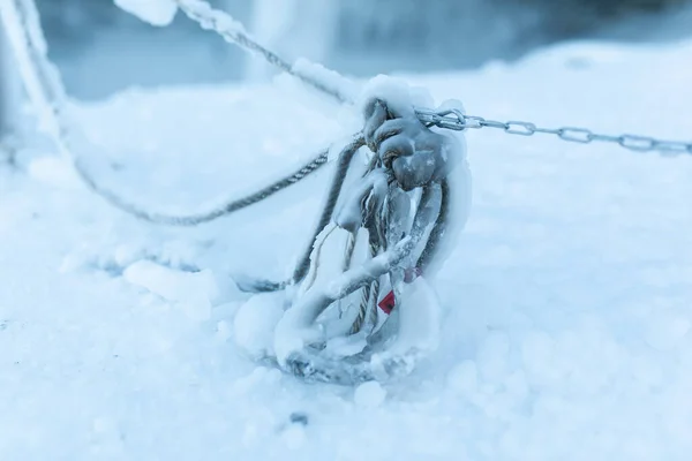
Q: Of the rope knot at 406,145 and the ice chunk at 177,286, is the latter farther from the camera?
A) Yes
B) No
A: A
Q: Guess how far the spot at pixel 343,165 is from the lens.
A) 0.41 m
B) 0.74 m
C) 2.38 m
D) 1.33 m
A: D
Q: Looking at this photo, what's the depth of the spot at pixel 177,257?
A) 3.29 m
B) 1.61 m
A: B
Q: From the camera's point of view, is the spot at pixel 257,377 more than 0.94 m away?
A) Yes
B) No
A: A
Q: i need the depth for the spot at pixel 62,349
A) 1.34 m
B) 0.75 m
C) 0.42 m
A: A
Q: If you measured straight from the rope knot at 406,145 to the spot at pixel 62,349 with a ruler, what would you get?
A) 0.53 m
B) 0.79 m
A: A
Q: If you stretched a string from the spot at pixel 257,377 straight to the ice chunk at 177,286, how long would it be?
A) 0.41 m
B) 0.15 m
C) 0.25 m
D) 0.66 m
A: C
